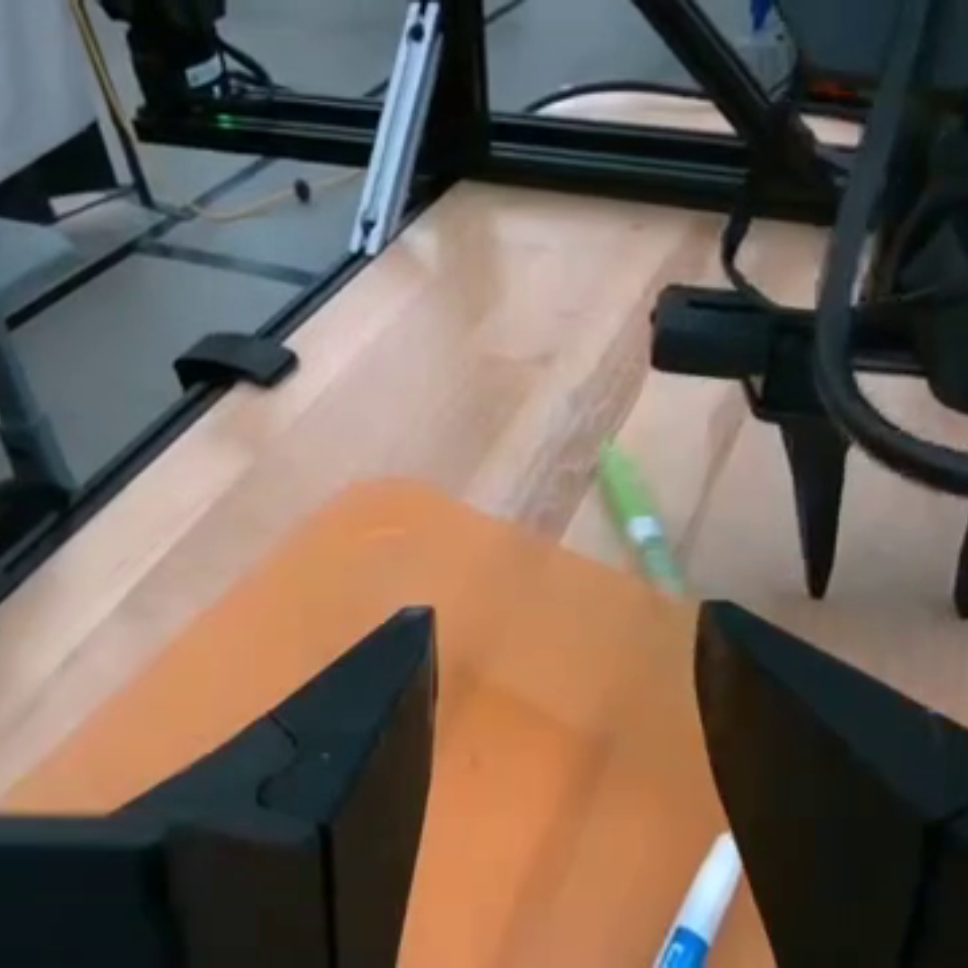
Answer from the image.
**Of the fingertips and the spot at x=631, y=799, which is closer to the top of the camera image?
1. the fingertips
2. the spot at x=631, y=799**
1

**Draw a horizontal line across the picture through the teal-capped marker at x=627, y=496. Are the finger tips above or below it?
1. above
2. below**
2

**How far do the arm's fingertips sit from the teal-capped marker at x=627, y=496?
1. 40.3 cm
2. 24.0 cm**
2

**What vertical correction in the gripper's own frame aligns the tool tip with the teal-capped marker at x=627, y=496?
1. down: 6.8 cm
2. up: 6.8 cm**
1

